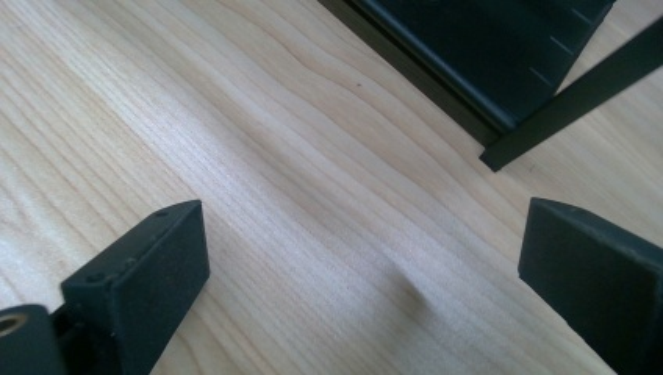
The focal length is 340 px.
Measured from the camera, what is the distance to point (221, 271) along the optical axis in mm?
98

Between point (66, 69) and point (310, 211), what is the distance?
92 millimetres

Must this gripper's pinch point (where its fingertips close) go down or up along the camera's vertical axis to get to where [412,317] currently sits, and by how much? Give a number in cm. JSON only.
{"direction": "down", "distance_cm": 3.6}

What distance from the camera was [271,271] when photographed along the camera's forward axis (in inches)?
4.04

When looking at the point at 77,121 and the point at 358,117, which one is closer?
the point at 77,121

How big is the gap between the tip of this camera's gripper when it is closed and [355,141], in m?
0.032

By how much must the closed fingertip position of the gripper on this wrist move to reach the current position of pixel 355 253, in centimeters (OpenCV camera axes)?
(-0.1, 1.6, 0.1)

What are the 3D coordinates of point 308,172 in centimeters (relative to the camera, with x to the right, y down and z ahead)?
(-0.8, -0.5, 12.1)

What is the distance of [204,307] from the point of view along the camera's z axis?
0.304 feet

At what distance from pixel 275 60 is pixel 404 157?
0.065 m

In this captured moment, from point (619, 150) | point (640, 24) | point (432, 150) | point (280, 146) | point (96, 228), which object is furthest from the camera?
point (640, 24)

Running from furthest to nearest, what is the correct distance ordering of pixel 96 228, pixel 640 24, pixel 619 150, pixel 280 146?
pixel 640 24 > pixel 619 150 > pixel 280 146 > pixel 96 228

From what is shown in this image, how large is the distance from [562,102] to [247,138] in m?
0.109

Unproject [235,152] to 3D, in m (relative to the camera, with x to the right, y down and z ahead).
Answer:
(-0.032, -0.012, 0.116)

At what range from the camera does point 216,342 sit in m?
0.090

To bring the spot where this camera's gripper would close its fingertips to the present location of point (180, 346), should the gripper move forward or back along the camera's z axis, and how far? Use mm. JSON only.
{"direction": "back", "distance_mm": 25}

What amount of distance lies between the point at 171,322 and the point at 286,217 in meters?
0.049

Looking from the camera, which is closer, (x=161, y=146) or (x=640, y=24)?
(x=161, y=146)

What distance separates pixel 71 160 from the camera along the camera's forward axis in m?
0.098

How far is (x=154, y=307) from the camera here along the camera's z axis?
6.4cm

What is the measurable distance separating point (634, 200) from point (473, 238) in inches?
4.24

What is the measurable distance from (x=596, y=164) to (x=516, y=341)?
0.113 metres

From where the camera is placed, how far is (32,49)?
4.30 inches

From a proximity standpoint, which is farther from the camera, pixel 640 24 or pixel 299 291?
pixel 640 24

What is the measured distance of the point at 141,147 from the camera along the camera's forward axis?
10.6 centimetres

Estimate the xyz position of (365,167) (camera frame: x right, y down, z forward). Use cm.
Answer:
(1.3, -0.7, 12.9)

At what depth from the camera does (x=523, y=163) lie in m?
0.158
